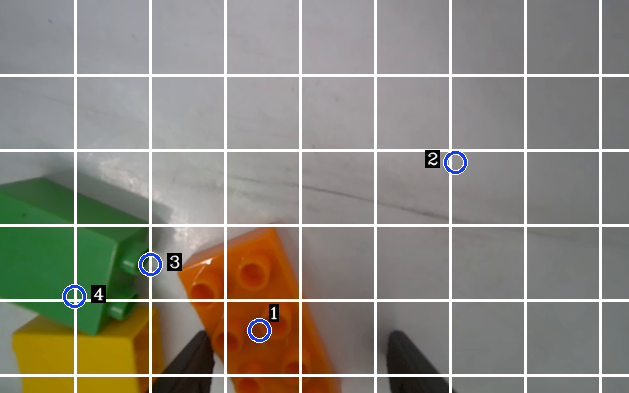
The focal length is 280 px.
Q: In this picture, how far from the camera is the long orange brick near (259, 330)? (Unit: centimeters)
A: Roughly 8.4 centimetres.
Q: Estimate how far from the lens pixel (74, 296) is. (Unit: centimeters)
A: Roughly 7.8 centimetres.
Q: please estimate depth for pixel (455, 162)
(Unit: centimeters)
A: Roughly 8.6 centimetres.
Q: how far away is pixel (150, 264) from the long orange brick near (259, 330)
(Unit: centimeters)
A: Roughly 4.3 centimetres.
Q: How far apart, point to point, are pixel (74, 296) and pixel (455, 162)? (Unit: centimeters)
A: Roughly 12.1 centimetres.
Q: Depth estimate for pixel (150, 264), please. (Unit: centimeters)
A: Roughly 9.2 centimetres.
